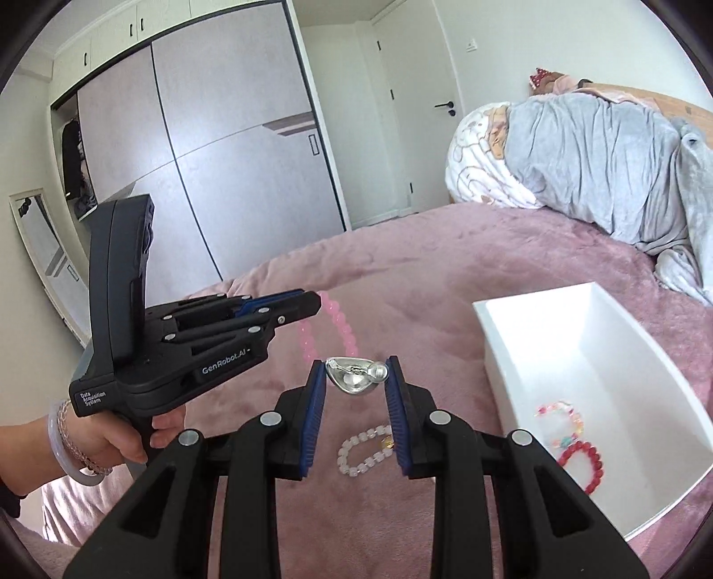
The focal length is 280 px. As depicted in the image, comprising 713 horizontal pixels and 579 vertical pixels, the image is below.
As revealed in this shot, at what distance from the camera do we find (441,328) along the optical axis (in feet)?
1.345

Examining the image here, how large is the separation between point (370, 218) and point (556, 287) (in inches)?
90.35

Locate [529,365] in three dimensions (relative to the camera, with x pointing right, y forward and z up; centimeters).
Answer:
(22.9, 30.2, -9.1)

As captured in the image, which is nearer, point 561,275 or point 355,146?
point 561,275

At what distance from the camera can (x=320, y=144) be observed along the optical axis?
1.573 metres

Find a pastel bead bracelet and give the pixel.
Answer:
(563, 423)

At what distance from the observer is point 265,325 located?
154 mm

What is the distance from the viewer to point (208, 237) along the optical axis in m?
1.548

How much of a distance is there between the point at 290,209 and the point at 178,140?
0.899 m

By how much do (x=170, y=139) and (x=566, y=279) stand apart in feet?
6.403

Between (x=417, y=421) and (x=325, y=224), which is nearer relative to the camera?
(x=417, y=421)

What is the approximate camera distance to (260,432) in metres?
0.065

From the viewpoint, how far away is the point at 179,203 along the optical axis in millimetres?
1385

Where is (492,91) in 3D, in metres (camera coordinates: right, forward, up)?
(0.818, 1.144, 1.229)

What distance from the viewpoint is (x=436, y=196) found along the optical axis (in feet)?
7.214

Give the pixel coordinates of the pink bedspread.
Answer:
(446, 276)

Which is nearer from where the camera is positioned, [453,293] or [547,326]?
[547,326]

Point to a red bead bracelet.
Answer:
(582, 466)

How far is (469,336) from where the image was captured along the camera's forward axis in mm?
384

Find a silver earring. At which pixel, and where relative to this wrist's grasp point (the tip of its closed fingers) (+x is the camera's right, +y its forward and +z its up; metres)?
[352, 379], offset (-0.003, -0.014, 0.001)

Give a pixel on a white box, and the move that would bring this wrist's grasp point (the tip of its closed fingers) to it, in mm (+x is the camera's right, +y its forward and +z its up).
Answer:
(490, 339), offset (129, 111, -5)

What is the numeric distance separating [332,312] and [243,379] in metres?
0.192
